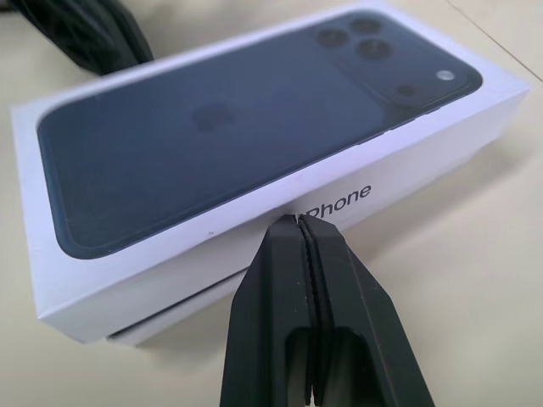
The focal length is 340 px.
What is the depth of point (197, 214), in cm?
9.0
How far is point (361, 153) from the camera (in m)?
0.101
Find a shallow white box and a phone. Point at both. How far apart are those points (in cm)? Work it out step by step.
Shallow white box: pixel (123, 296), depth ≈ 8.5 cm
Phone: pixel (142, 156), depth ≈ 10.3 cm
Gap across the image ≈ 3.8 cm
Depth gap = 10.3 - 8.5 = 1.8 cm
Straight-line distance = √(gap across the image² + depth gap²) = √(3.8² + 1.8²) = 4.2 cm
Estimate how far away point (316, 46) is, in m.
0.140
